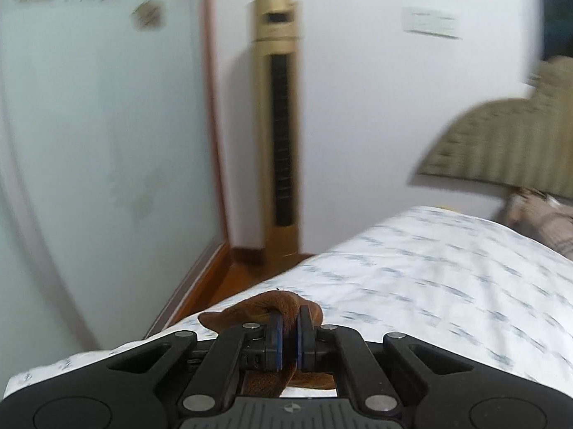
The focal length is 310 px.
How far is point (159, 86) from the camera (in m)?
0.744
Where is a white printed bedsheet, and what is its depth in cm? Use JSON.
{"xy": [457, 281], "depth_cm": 45.2}
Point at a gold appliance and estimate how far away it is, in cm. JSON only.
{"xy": [275, 14], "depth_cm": 65.6}
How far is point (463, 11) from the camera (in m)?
0.689
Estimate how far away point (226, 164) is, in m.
1.185
